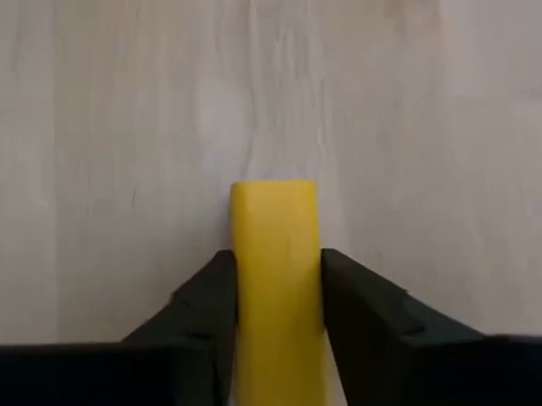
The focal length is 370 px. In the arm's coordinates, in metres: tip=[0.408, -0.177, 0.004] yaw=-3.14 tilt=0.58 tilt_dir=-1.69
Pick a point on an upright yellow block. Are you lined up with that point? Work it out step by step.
Upright yellow block: pixel (273, 244)
Where the gripper would land: (276, 266)
Offset right in the picture ≈ -0.003 m
Offset up in the picture ≈ 0.005 m
Picture right, in the arm's axes = (cos(yaw), sin(yaw)) = (cos(-3.14), sin(-3.14)) = (-1.000, -0.002)
Picture up, in the arm's axes = (-sin(yaw), cos(yaw)) = (0.002, -1.000)
Move = offset right · picture right + offset up · picture up = -0.003 · (-1.000, -0.002) + 0.005 · (0.002, -1.000) = (0.003, -0.005) m
Target = tip + move = (0.408, -0.177) + (0.003, -0.005) = (0.411, -0.182) m
Length of the move = √(0.003² + (-0.005)²) = 0.006 m
Lined up (within 0.02 m)? 0.006 < 0.02, so yes
